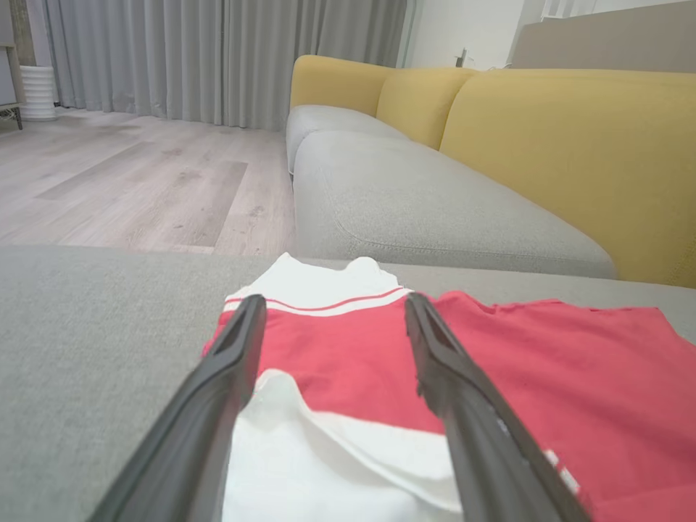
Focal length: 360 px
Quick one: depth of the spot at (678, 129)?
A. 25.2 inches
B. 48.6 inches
A
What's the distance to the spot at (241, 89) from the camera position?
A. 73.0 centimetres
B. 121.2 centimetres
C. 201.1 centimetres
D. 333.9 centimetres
D
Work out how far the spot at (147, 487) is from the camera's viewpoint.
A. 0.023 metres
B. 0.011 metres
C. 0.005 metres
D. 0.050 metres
D
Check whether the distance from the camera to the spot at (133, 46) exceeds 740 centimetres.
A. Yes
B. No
B
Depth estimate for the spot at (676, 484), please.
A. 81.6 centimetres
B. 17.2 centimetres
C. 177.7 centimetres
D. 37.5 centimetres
B
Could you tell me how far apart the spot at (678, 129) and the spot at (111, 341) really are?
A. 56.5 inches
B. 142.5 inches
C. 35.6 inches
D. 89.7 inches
C
